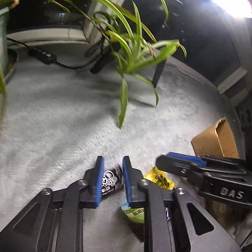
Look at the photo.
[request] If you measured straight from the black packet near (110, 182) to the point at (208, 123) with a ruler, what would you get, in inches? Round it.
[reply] Roughly 14 inches
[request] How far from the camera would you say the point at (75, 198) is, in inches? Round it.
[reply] Roughly 2 inches
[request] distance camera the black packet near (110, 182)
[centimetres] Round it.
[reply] Roughly 11 centimetres
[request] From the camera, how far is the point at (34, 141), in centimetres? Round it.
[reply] Roughly 10 centimetres
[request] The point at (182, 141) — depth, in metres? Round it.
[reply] Roughly 0.20 metres
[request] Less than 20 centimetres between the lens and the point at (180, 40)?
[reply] No
